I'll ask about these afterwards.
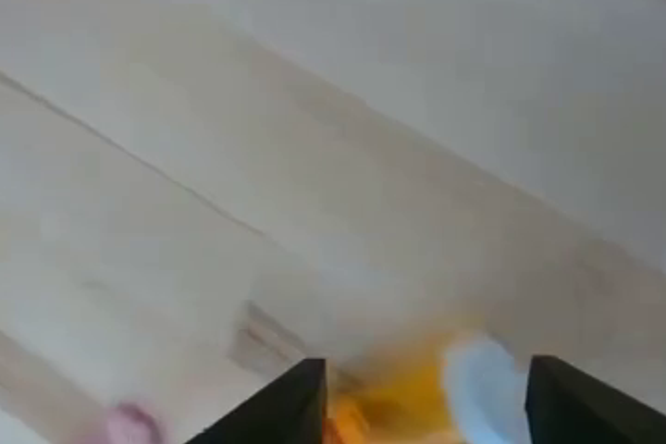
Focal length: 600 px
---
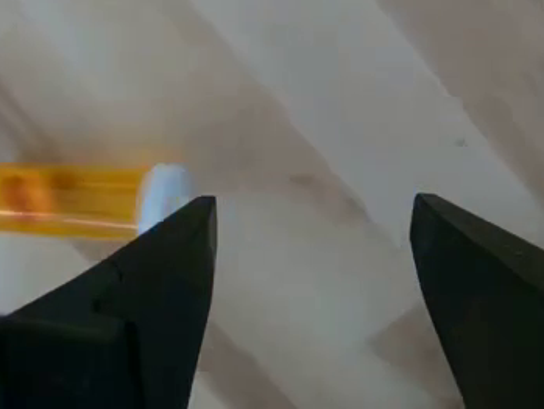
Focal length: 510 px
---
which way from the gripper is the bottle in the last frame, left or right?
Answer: left
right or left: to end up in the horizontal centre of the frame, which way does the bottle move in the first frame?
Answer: left
